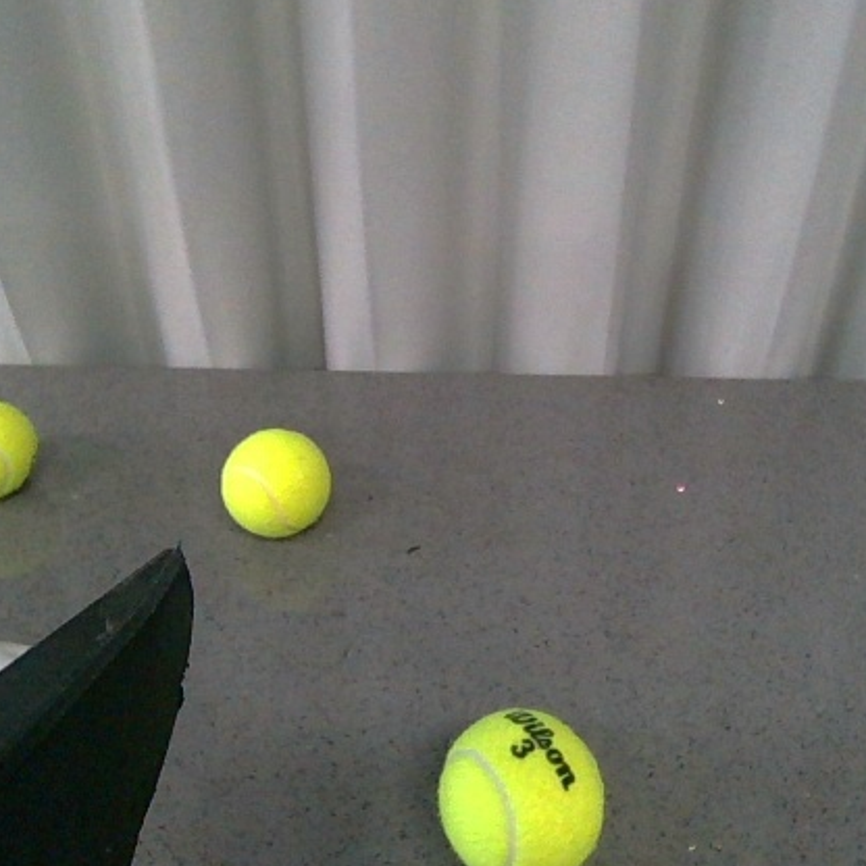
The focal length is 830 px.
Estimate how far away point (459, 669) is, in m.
0.439
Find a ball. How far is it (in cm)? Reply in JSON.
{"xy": [523, 787], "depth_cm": 30.9}
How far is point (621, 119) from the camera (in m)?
0.598
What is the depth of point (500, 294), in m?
0.704
